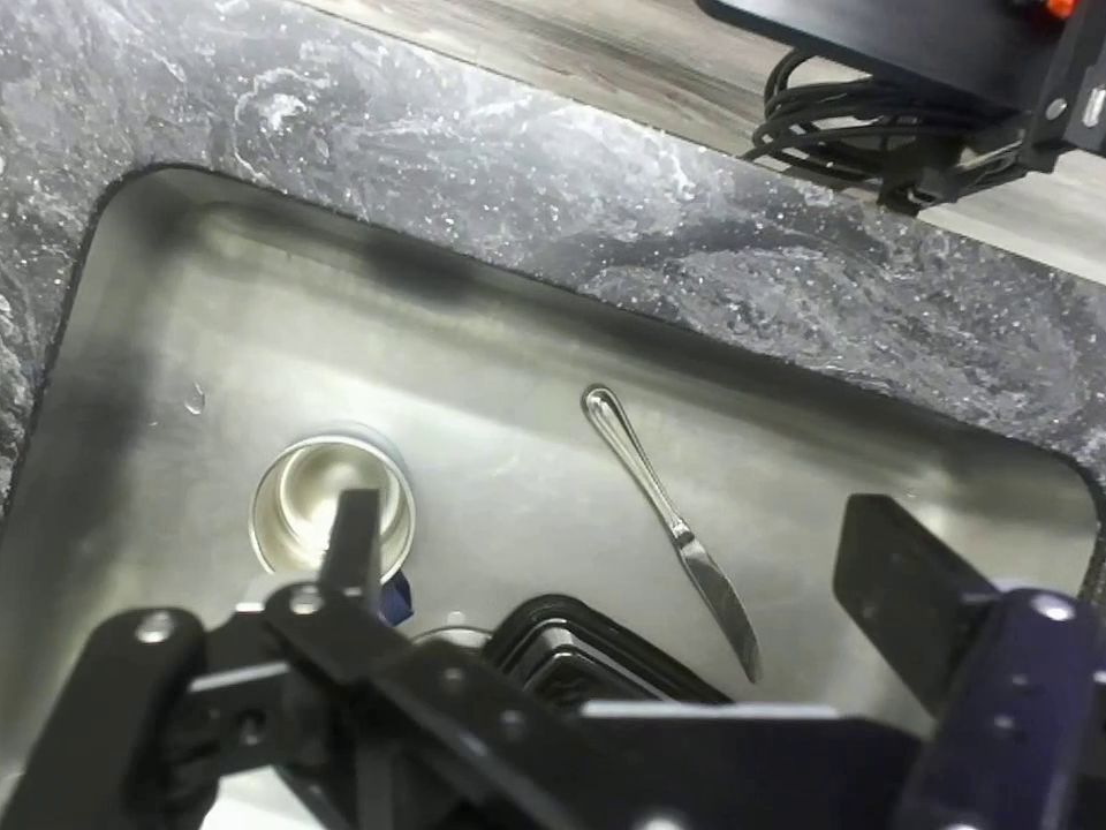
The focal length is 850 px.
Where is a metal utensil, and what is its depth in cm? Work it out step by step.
Location: (600, 401)
Opposite edges: (590, 387), (760, 662)
Span in pixels = √((760 − 590)² + (662 − 387)²) = 323 px
Physical span ≈ 21.9 cm
Distance = focal length × physical span / span in pixels = 850 × 21.9 / 323 = 57.6 cm
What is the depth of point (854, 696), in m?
0.567
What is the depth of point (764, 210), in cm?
40.2
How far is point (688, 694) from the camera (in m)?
0.544
